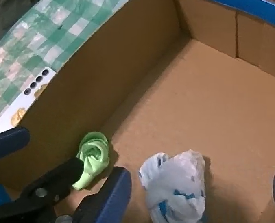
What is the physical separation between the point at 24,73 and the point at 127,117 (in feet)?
0.788

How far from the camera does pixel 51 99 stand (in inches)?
9.55

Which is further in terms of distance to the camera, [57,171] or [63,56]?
[63,56]

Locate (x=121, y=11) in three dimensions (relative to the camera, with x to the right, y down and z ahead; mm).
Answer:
(-20, -105, 252)

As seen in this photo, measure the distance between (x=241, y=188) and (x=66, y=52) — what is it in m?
0.346

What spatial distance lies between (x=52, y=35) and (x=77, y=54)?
24.5 cm

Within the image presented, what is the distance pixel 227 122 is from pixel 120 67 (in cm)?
14.1

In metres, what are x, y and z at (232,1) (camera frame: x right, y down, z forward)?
(0.091, -0.113, 0.223)

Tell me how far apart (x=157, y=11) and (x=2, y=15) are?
1360 mm

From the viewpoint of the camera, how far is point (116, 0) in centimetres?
41.9

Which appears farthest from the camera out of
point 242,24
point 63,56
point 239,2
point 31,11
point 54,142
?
point 31,11

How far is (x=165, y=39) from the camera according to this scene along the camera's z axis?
0.329m

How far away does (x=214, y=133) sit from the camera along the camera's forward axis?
271mm

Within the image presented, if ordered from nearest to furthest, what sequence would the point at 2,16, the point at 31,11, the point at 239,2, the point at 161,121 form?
the point at 239,2 < the point at 161,121 < the point at 31,11 < the point at 2,16

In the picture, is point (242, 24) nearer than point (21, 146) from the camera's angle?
No

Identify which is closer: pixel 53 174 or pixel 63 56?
pixel 53 174

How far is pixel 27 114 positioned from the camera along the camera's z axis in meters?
0.228

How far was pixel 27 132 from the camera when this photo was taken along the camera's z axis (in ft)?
0.623

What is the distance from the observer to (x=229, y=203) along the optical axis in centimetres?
23.4

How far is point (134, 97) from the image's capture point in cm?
32.5

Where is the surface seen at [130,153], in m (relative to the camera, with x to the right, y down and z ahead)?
(-0.009, 0.049, 0.294)

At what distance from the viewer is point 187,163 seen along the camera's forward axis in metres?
0.234

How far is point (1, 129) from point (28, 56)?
0.148m
